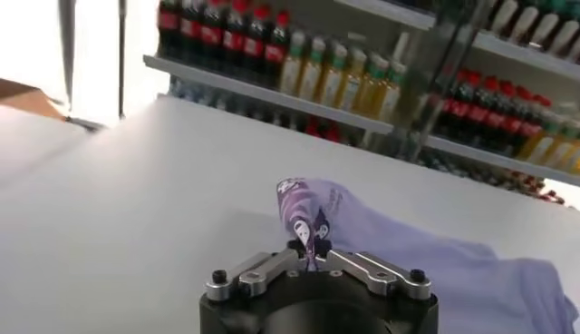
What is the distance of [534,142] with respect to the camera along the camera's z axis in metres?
1.124

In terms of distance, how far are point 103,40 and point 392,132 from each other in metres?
1.573

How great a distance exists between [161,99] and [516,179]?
151.5cm

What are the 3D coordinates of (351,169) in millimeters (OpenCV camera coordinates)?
(97, -4, 478)

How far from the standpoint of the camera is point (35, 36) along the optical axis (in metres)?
1.604

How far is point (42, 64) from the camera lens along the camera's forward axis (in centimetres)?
167.0

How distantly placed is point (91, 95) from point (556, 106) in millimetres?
2369

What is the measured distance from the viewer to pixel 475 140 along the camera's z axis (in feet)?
3.689

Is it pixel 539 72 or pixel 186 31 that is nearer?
pixel 186 31

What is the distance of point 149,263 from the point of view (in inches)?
9.09

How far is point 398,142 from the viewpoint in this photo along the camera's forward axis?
102.6 cm

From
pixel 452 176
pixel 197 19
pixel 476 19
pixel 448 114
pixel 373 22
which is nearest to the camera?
pixel 452 176

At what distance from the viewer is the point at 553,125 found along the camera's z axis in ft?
3.559

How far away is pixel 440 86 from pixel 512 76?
28.04 inches

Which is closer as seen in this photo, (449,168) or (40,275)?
(40,275)

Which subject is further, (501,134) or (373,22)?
(373,22)

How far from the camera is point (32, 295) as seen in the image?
0.616 feet

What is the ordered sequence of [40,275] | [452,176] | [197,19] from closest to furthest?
[40,275] < [452,176] < [197,19]

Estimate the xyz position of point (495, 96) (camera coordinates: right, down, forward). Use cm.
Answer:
(73.5, -26.9, 106.2)

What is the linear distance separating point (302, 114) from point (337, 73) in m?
0.282

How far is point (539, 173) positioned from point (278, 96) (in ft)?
3.419

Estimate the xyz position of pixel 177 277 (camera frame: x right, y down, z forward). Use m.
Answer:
(-0.086, 0.080, 0.227)

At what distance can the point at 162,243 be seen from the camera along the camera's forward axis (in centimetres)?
25.2
